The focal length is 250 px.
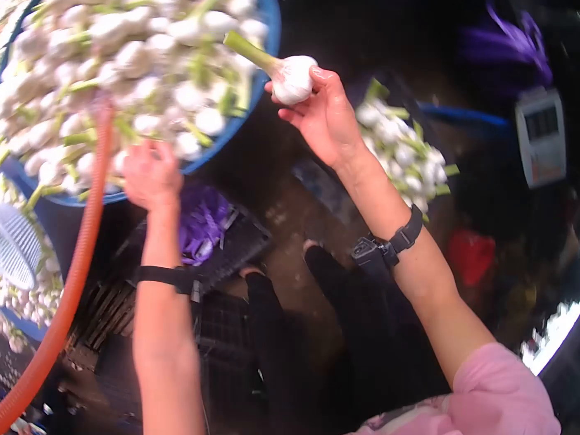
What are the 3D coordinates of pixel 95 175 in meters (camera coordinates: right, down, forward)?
(-0.316, -0.070, 0.320)

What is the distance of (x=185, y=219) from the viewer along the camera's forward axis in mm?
813

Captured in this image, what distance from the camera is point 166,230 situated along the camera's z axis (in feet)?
1.037

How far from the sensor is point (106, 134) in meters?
0.336

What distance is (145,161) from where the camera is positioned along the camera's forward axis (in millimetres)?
318

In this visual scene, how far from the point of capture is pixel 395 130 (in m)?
0.564

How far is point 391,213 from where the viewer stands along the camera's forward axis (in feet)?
0.968

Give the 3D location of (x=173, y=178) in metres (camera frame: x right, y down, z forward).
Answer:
(-0.169, -0.057, 0.340)

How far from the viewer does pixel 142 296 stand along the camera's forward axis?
0.245m

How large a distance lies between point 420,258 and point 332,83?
0.232 m

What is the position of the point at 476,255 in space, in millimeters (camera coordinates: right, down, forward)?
(1004, 194, 1075)

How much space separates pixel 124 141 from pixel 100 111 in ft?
0.252

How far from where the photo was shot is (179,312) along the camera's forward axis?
255 mm

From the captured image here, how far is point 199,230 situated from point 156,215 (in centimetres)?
51.8

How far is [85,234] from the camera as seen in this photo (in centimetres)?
28.4
